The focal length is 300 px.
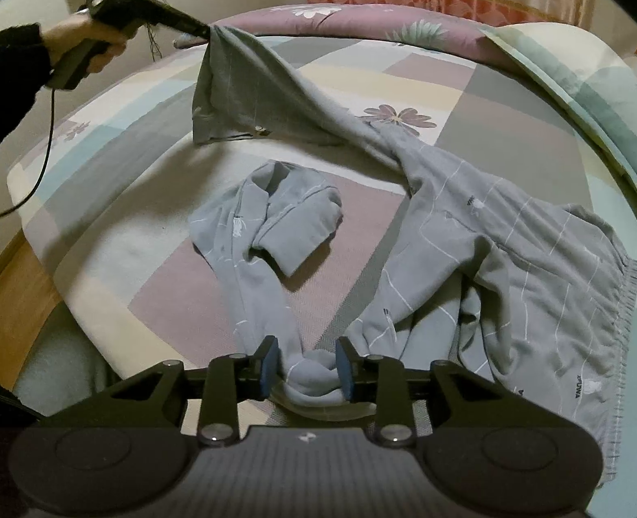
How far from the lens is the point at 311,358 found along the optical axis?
0.593 feet

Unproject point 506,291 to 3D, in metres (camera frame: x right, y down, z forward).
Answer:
(0.127, 0.020, 0.176)

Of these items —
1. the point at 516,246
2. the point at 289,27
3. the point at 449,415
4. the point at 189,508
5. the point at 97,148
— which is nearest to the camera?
the point at 189,508

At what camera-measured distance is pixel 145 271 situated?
266 millimetres

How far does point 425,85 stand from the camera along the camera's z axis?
0.490m

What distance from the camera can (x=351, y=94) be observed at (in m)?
0.466

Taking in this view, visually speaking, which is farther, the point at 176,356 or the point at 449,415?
the point at 176,356

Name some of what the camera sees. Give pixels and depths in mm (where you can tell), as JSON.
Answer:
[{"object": "grey trousers", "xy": [501, 254]}, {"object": "bed", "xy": [114, 221], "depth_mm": 320}]

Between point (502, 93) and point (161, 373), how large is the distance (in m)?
0.707

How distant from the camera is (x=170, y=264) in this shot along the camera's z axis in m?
0.267

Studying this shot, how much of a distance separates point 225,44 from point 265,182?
195 millimetres

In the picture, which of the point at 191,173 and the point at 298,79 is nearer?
the point at 298,79

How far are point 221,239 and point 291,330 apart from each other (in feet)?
0.388

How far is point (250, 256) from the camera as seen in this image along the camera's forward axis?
0.231 metres

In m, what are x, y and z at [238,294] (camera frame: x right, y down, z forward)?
(-0.058, 0.026, 0.214)

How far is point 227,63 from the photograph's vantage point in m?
0.312

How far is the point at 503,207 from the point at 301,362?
240mm

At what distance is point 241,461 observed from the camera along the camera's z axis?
46mm
